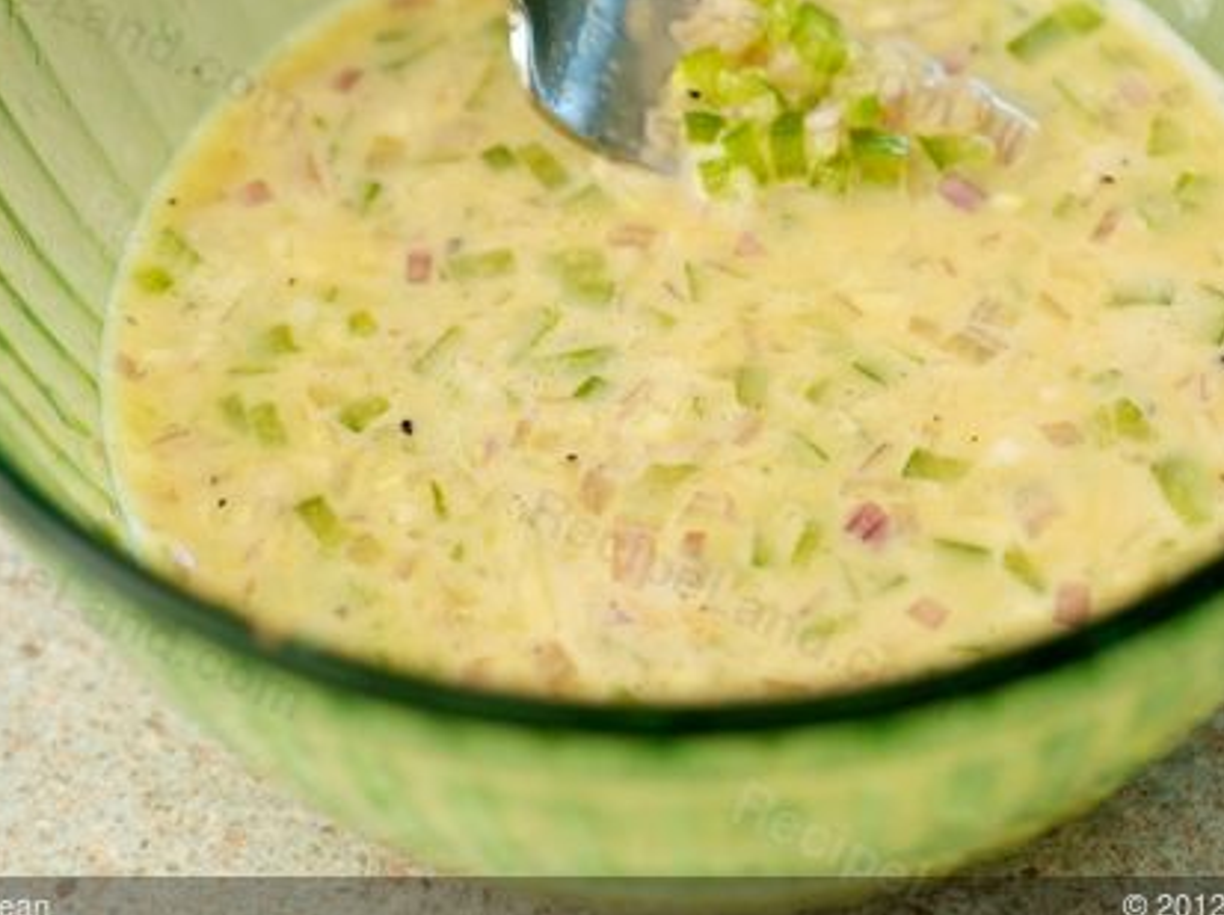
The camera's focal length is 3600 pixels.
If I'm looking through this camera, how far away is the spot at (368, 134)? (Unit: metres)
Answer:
It's roughly 0.456 m from the lens.
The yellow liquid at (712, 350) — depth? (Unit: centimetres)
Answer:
It's about 42.2 cm away.
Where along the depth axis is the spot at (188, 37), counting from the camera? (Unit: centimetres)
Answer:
It's about 46.7 cm away.
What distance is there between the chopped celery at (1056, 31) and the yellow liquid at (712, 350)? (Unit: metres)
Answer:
Looks like 0.077 m.
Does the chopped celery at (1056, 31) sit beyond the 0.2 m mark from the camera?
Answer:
Yes.
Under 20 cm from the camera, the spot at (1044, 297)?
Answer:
No.
